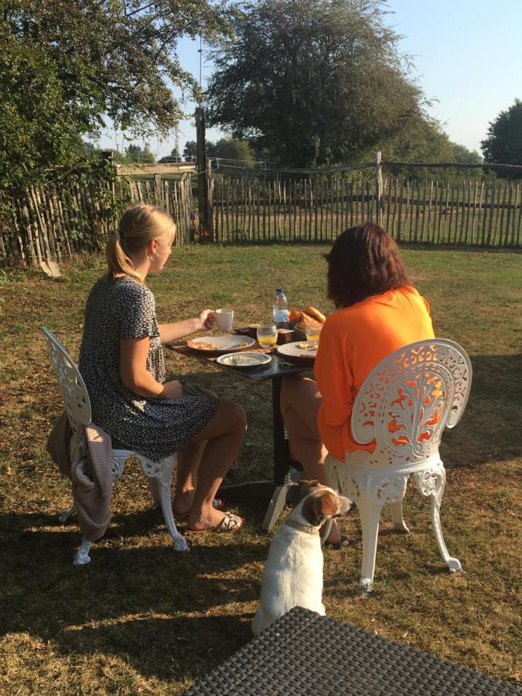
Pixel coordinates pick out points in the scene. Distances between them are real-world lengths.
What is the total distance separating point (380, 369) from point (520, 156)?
4750 cm

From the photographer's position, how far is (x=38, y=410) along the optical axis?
4883mm

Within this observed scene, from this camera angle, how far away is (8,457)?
413cm

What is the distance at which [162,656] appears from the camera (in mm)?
2426

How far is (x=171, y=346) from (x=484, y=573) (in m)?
1.91

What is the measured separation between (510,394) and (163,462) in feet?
11.0

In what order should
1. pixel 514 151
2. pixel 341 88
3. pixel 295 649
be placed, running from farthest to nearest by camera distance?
1. pixel 514 151
2. pixel 341 88
3. pixel 295 649

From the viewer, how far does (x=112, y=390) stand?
2896 mm

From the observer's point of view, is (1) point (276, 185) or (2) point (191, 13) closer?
(1) point (276, 185)

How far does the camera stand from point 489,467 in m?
4.01

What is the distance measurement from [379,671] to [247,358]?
6.43 ft

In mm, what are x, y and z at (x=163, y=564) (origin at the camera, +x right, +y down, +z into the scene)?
(-471, 1049, 3047)

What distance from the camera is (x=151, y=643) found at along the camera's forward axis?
250 cm

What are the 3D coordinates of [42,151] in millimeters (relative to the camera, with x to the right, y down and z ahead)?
(-3424, -3080, 9859)

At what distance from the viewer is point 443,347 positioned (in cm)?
259

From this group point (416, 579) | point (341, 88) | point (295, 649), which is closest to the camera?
point (295, 649)

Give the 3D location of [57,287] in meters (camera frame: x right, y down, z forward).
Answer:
(-2.97, -0.89, 9.20)

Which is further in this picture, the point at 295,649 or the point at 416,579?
the point at 416,579

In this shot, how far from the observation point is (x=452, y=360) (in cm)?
264

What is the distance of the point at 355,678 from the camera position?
1368 mm

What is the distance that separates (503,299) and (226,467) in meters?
6.49

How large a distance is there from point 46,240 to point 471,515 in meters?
8.29

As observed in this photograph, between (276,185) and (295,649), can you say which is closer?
(295,649)
